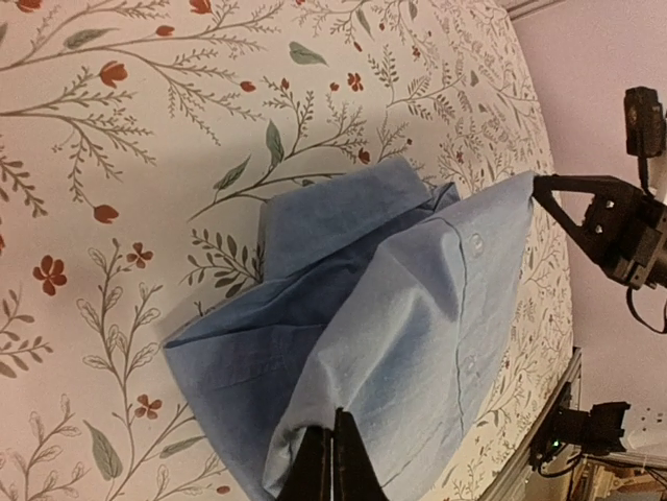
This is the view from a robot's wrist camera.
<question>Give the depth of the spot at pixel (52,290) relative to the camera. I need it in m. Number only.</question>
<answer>0.127</answer>
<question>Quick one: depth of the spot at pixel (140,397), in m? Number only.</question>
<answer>0.147</answer>
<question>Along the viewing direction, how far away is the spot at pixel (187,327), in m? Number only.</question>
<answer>0.166</answer>
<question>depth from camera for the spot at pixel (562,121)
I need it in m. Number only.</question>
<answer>0.550</answer>
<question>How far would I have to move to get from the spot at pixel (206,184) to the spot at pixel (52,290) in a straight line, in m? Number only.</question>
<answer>0.096</answer>
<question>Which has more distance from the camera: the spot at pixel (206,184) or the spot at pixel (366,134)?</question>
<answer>spot at pixel (366,134)</answer>
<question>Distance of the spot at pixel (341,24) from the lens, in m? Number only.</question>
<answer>0.248</answer>
